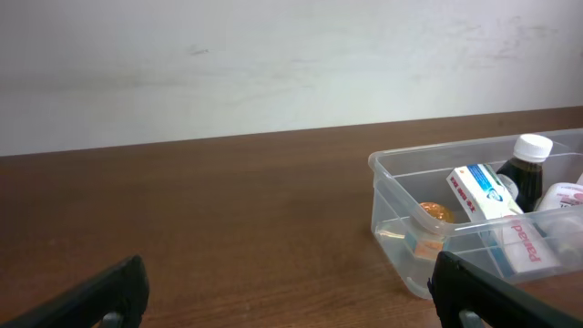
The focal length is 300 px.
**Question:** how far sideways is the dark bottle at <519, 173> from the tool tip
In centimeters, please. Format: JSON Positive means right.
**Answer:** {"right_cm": 25.5}

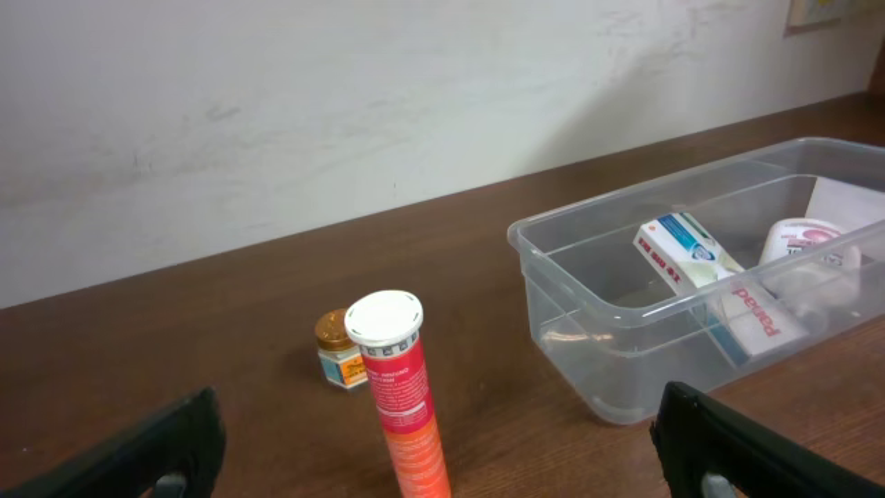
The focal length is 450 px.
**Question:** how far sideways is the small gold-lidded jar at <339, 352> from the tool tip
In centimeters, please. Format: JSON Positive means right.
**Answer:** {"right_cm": -7.6}

